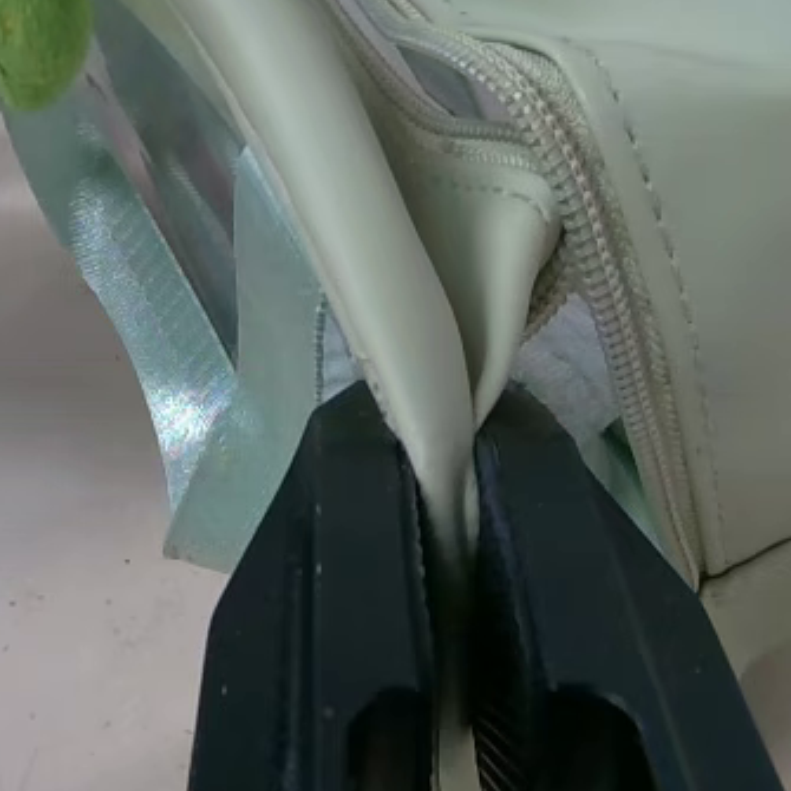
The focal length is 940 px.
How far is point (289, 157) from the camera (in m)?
0.081
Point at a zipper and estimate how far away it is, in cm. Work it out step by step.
Location: (546, 138)
Edge pixels: (429, 149), (554, 64)
Size in the image = √((554 - 429)² + (149 - 64)²) = 151 px
True size ≈ 1.3 cm
Distance from the camera = focal length × true size / size in the image = 940 × 1.3 / 151 = 8.1 cm
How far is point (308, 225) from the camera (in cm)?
8.0
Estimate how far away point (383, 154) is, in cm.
8.4
